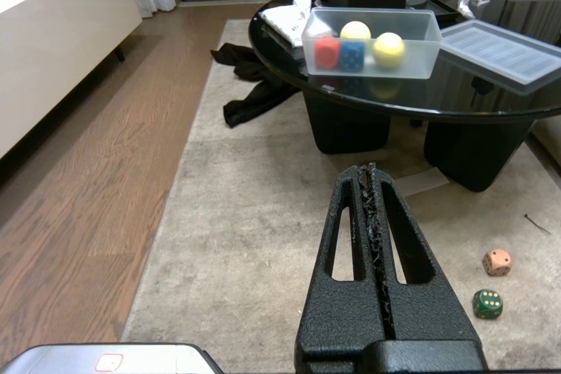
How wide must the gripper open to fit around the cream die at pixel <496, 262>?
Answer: approximately 6.4 centimeters
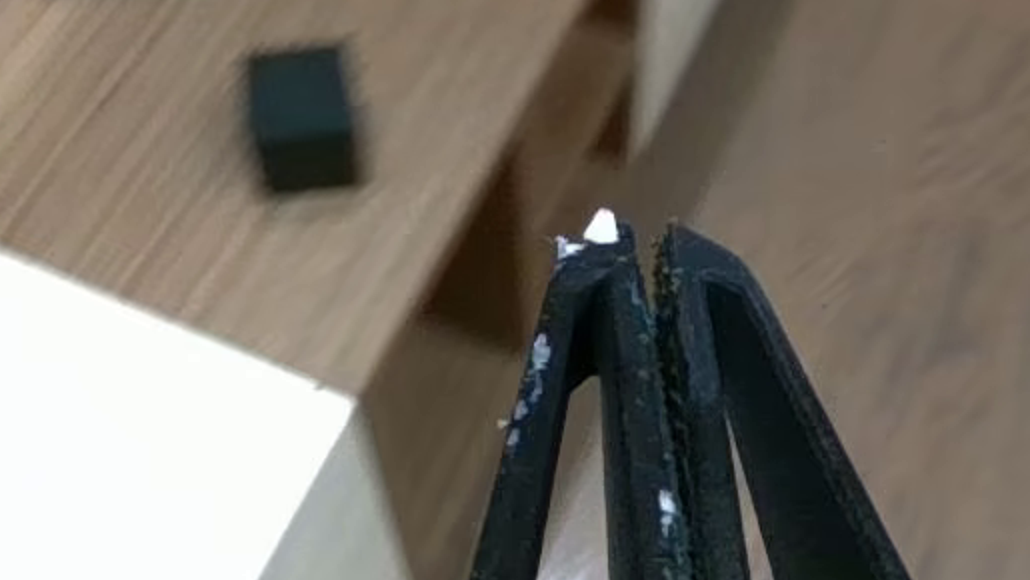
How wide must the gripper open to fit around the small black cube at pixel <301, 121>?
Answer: approximately 4.5 centimeters
